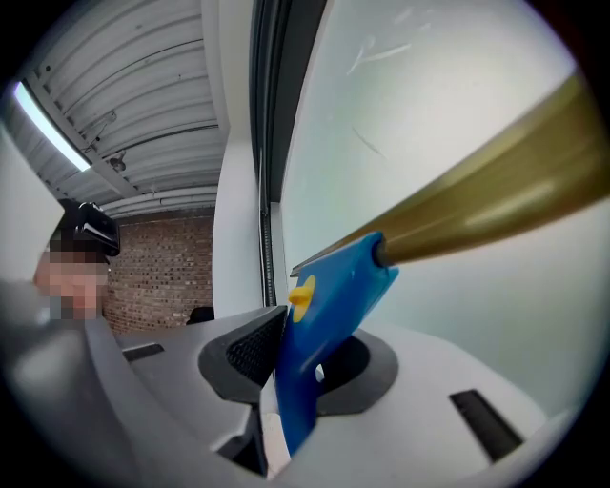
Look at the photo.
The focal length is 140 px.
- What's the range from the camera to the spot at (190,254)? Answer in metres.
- 1.529 metres
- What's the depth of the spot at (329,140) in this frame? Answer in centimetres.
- 17.7 centimetres
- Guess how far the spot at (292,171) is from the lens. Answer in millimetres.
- 400 millimetres
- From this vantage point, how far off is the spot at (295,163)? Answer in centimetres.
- 35.7 centimetres
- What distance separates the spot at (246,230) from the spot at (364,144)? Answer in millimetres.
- 687 millimetres
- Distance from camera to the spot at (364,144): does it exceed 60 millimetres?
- yes
